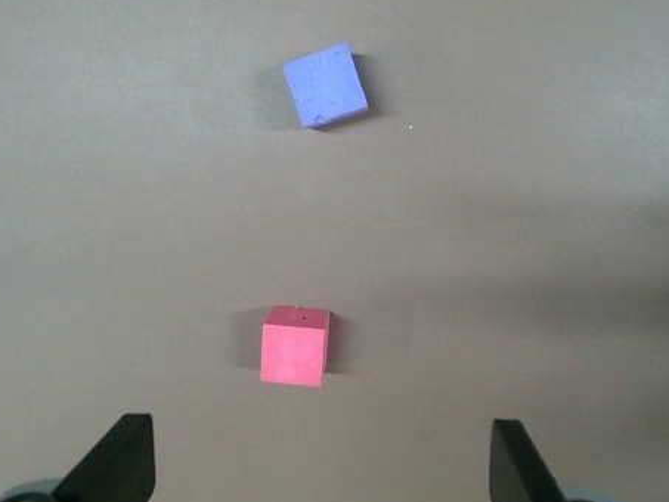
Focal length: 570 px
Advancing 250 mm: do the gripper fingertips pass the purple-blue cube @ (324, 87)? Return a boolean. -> false
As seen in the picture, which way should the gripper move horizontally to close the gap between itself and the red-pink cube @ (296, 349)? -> left
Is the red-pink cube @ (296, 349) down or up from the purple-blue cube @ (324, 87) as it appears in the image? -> down
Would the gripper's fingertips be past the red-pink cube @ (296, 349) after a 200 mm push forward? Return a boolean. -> false
